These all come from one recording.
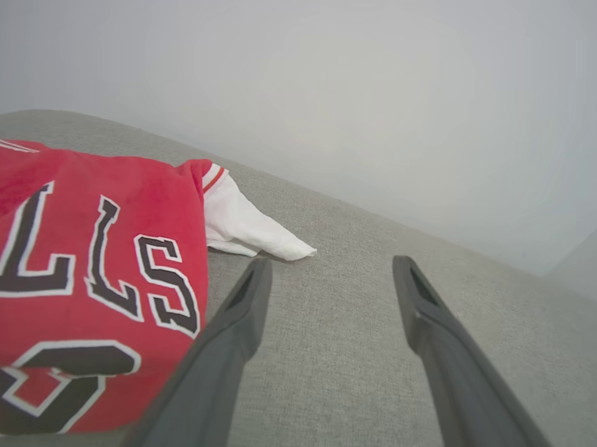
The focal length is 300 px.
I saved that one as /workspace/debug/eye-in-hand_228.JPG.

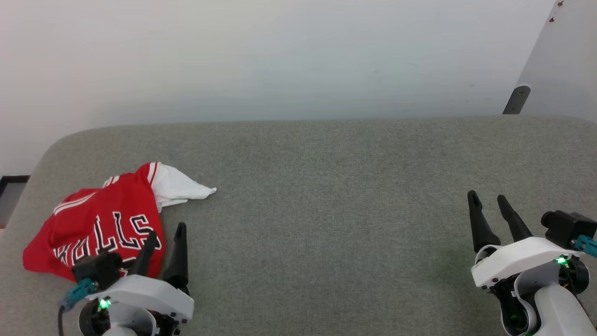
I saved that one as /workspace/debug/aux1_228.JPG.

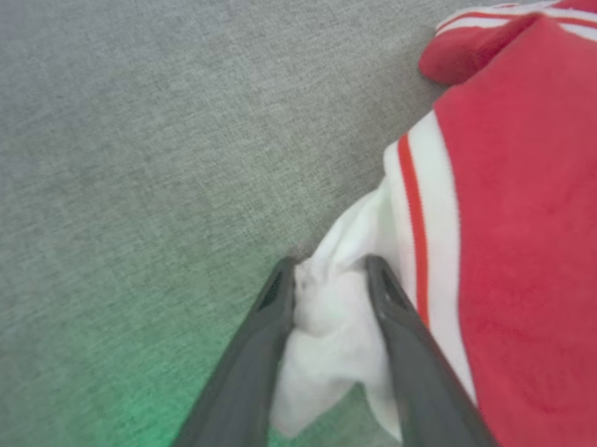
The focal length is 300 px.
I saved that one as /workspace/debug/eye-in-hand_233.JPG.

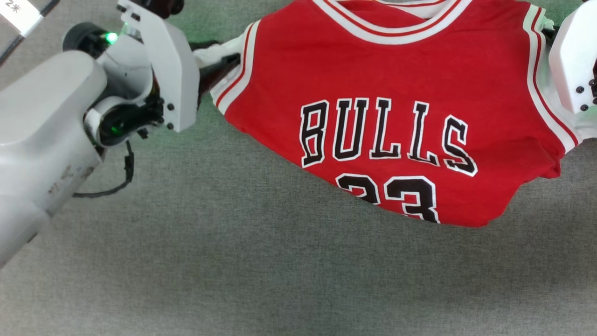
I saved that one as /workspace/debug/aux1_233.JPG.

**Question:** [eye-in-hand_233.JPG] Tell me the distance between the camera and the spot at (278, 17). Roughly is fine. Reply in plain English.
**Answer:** Maybe 135 millimeters.

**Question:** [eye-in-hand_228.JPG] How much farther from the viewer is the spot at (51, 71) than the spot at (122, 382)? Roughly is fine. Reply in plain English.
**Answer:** About 395 millimeters.

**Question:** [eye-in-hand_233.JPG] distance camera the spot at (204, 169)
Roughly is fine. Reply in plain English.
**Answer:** 113 millimeters, roughly.

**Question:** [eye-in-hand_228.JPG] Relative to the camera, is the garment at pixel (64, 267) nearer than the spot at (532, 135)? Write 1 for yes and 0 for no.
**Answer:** 1

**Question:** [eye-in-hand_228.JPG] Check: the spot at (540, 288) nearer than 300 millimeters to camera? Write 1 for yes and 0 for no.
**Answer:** 0

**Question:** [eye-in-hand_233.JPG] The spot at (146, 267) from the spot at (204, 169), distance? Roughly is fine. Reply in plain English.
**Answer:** roughly 38 millimeters

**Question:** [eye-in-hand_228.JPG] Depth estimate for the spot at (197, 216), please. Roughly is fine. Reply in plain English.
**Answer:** Its depth is about 225 millimeters.

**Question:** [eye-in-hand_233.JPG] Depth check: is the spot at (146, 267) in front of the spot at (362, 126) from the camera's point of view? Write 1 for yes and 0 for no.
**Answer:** 1

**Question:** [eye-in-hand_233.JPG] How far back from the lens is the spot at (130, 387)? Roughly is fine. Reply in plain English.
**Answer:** I'd say 94 millimeters.

